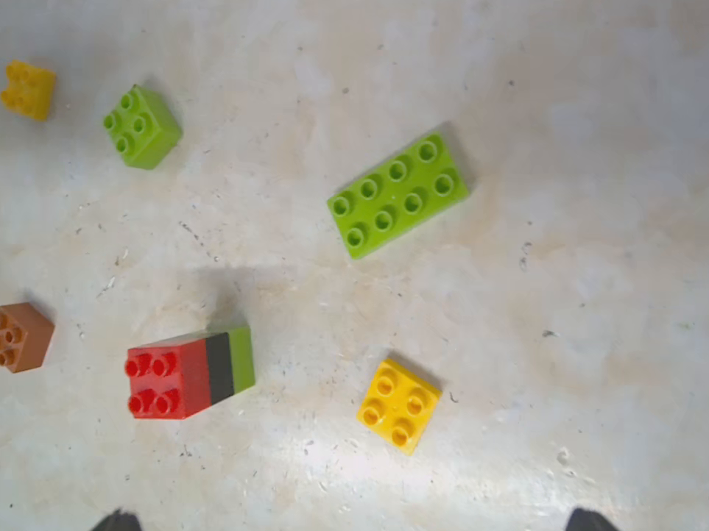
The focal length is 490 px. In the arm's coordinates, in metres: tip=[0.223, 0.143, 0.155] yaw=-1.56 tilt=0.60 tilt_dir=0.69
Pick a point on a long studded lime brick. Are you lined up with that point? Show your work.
Long studded lime brick: at (411, 185)
Going straight down, the gripper lands at: (482, 357)
Error right in the picture ≈ -0.031 m
Error up in the picture ≈ 0.074 m
Picture right, in the arm's axes = (cos(yaw), sin(yaw)) = (cos(-1.56), sin(-1.56)) = (0.011, -1.000)
Picture up, in the arm's axes = (-sin(yaw), cos(yaw)) = (1.000, 0.011)
Move = error right · picture right + error up · picture up = -0.031 · (0.011, -1.000) + 0.074 · (1.000, 0.011) = (0.074, 0.032) m
New position = tip + move = (0.223, 0.143) + (0.074, 0.032) = (0.297, 0.175) m
Length of the move = √(0.074² + 0.032²) = 0.081 m
Lined up (within 0.02 m)? 0.081 ≥ 0.02, so no
